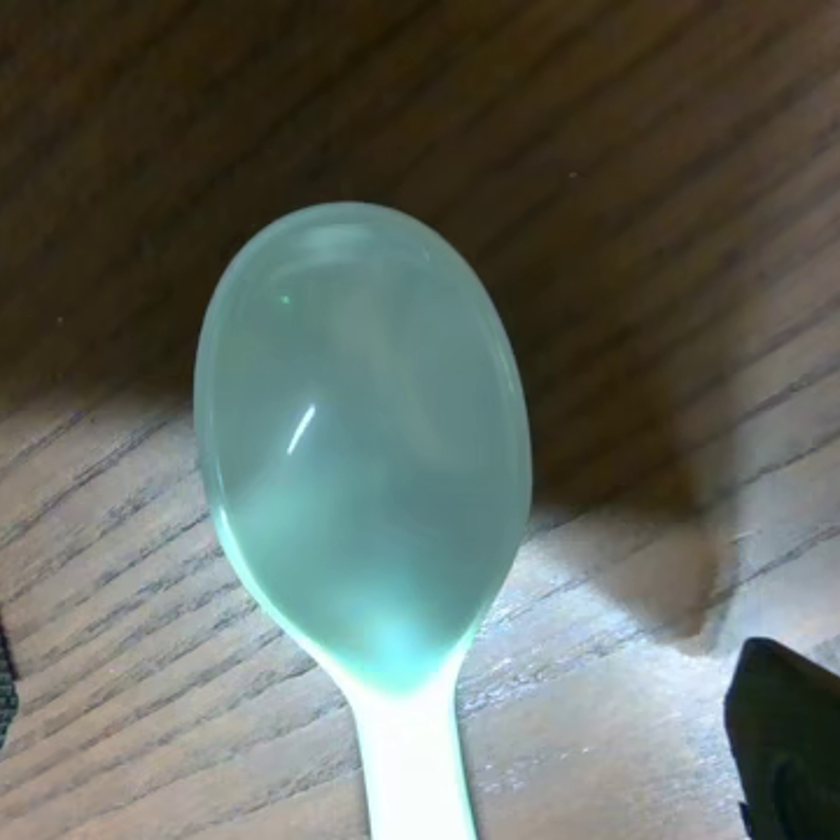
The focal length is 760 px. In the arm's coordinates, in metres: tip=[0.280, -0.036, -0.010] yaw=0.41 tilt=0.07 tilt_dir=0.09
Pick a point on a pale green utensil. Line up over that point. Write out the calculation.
Pale green utensil: pixel (360, 397)
Spot straight below the gripper: (355, 694)
Error right in the picture ≈ -0.001 m
Error up in the picture ≈ 0.043 m
Picture right, in the arm's axes = (cos(yaw), sin(yaw)) = (cos(0.41), sin(0.41)) = (0.917, 0.399)
Picture up, in the arm's axes = (-sin(yaw), cos(yaw)) = (-0.399, 0.917)
Move = error right * picture right + error up * picture up = -0.001 * (0.917, 0.399) + 0.043 * (-0.399, 0.917) = (-0.018, 0.039) m
New position = tip + move = (0.280, -0.036) + (-0.018, 0.039) = (0.262, 0.003) m
Distance to move = sqrt((-0.018)^2 + 0.039^2) = 0.043 m
Already lined up (within 0.02 m)? 0.043 >= 0.02, so no
